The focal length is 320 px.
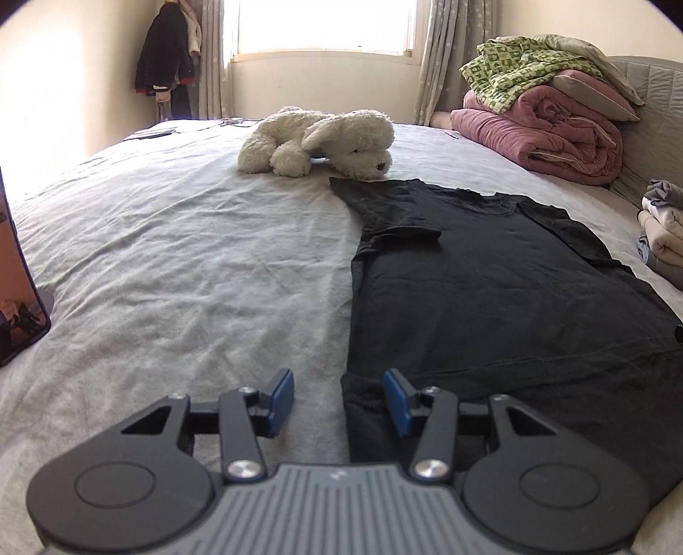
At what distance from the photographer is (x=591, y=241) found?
362 mm

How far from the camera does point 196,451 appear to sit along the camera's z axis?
130mm

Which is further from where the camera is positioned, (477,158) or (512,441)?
(477,158)

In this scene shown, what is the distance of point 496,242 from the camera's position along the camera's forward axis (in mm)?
336

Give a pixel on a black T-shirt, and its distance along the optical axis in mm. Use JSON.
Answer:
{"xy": [491, 308], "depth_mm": 232}

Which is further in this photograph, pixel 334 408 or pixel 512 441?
pixel 334 408

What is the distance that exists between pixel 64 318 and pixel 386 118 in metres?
0.530

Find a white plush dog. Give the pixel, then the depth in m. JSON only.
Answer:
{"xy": [318, 142], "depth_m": 0.460}

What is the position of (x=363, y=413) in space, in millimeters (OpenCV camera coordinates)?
(13, 58, 155)

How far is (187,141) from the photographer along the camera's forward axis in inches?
34.20

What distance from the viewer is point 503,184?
1.885 ft

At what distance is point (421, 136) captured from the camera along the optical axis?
3.328 feet

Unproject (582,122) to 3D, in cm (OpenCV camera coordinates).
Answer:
(82.0, -59.5, 70.2)

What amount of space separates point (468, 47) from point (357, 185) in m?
2.408

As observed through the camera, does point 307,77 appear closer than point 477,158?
No

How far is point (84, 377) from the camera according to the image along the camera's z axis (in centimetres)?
15.2

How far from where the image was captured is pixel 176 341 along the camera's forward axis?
186mm

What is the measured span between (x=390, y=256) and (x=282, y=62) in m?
2.472

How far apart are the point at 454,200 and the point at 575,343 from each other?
0.282m
